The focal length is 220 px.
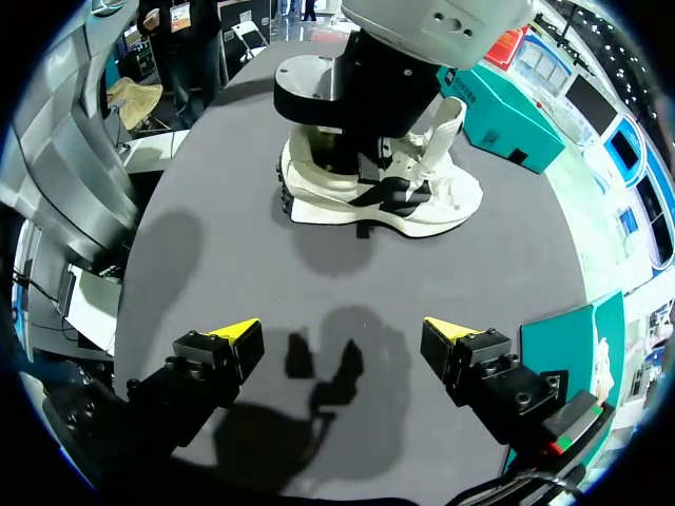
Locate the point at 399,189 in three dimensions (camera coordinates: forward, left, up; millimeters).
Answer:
(237, -63, 59)

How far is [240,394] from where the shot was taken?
0.19m

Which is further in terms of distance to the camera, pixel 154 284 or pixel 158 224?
pixel 158 224

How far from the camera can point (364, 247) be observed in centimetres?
28.2

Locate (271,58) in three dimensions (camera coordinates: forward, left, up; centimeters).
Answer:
(52.4, 23.3, 60.7)

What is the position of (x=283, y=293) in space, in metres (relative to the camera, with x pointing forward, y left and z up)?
(0.245, 0.067, -0.058)

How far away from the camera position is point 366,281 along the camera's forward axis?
0.26m

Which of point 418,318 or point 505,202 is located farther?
point 505,202

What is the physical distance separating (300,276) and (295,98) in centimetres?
18.9

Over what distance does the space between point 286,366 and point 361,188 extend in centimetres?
21.0

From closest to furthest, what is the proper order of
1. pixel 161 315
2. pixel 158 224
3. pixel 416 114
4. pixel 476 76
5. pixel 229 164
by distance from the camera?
1. pixel 416 114
2. pixel 161 315
3. pixel 158 224
4. pixel 229 164
5. pixel 476 76

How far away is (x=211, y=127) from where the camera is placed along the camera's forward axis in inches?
13.75

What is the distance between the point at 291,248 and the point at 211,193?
156 mm

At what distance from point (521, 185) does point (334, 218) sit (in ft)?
1.55

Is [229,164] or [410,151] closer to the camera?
[410,151]

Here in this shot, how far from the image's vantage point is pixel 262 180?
306mm

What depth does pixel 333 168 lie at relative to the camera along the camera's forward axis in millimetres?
246

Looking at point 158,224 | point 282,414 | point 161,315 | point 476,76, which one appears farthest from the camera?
point 476,76

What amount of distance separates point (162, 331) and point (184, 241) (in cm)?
12.5

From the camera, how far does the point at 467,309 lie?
0.26 metres

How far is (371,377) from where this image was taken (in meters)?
0.21

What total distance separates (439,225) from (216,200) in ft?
1.03

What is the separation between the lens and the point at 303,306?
0.24 meters
